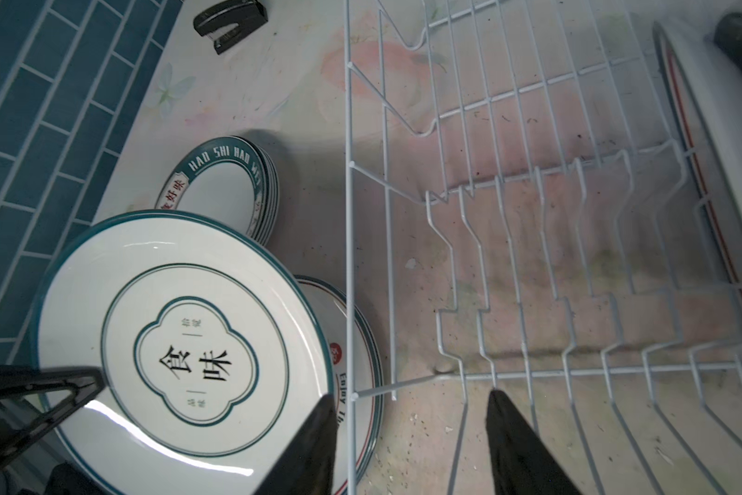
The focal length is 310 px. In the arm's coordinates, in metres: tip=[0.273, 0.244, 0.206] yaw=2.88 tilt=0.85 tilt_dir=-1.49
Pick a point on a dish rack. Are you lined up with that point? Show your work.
Dish rack: pixel (662, 277)
Where the gripper would land, going straight down: (486, 364)
Error right in the picture ≈ 0.137 m
Error up in the picture ≈ 0.060 m
Picture right, in the arm's axes = (cos(yaw), sin(yaw)) = (cos(2.88), sin(2.88)) = (-0.966, 0.259)
Picture up, in the arm's axes = (-sin(yaw), cos(yaw)) = (-0.259, -0.966)
Move = error right × picture right + error up × picture up = 0.137 × (-0.966, 0.259) + 0.060 × (-0.259, -0.966) = (-0.148, -0.022) m
New position = tip + move = (0.273, 0.244) + (-0.148, -0.022) = (0.125, 0.222) m
Distance to move = √((-0.148)² + (-0.022)²) = 0.150 m
Lined up (within 0.02 m)? 0.150 ≥ 0.02, so no
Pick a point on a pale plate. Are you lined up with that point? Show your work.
Pale plate: pixel (167, 302)
Where the gripper would land, going straight down: (486, 364)
Error right in the picture ≈ -0.175 m
Error up in the picture ≈ 0.040 m
Picture right, in the arm's axes = (cos(yaw), sin(yaw)) = (cos(2.88), sin(2.88)) = (-0.966, 0.259)
Picture up, in the arm's axes = (-sin(yaw), cos(yaw)) = (-0.259, -0.966)
Move = error right × picture right + error up × picture up = -0.175 × (-0.966, 0.259) + 0.040 × (-0.259, -0.966) = (0.159, -0.084) m
New position = tip + move = (0.273, 0.244) + (0.159, -0.084) = (0.432, 0.160) m
Distance to move = √(0.159² + (-0.084)²) = 0.180 m
Lined up (within 0.02 m)? 0.180 ≥ 0.02, so no
